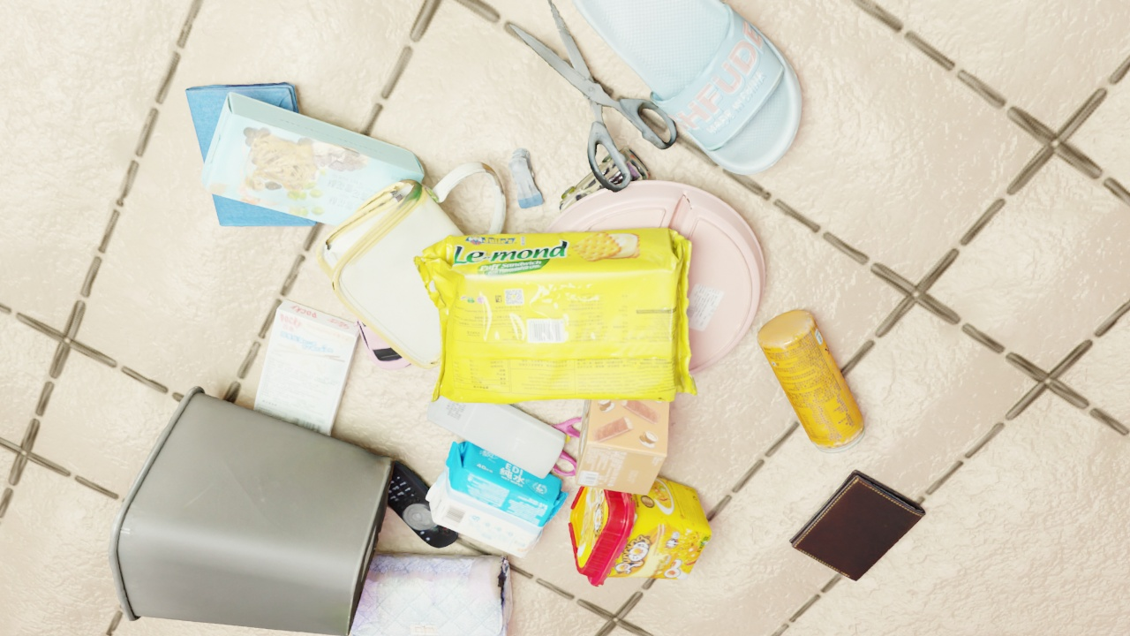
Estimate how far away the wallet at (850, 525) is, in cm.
91.3
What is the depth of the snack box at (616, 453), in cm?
80.6
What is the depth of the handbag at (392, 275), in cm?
75.0
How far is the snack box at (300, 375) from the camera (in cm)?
85.9
